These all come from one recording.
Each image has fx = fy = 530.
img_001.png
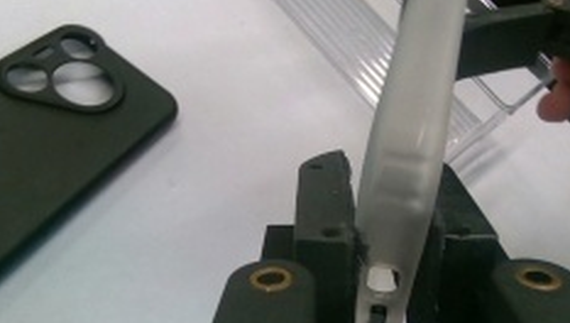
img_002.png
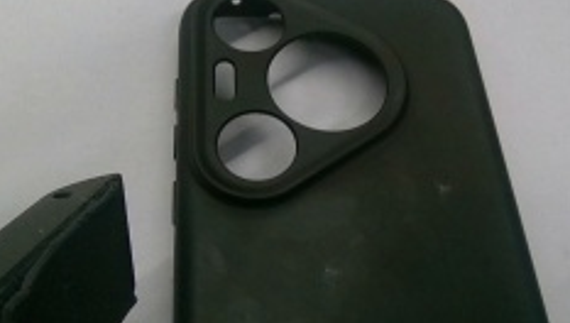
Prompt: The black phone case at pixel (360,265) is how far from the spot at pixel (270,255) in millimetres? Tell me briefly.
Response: approx 19 mm

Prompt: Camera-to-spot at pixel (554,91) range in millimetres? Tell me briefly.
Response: Maybe 148 mm.

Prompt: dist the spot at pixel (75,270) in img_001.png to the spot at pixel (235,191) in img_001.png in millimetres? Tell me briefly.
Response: Best guess: 92 mm.

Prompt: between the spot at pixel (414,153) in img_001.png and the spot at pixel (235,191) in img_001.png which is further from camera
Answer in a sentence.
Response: My answer is the spot at pixel (235,191) in img_001.png.

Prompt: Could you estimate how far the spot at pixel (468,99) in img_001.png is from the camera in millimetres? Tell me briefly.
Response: Roughly 433 mm.

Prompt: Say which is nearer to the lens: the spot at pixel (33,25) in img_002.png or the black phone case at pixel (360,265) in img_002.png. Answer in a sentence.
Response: I'd say the black phone case at pixel (360,265) in img_002.png.

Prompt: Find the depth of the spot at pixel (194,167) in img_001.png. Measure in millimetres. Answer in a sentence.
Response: It's 285 mm away.

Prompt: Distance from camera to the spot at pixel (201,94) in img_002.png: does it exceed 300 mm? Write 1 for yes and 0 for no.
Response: 0

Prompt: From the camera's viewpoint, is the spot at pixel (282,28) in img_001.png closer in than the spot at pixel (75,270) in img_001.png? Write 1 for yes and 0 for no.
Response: 0

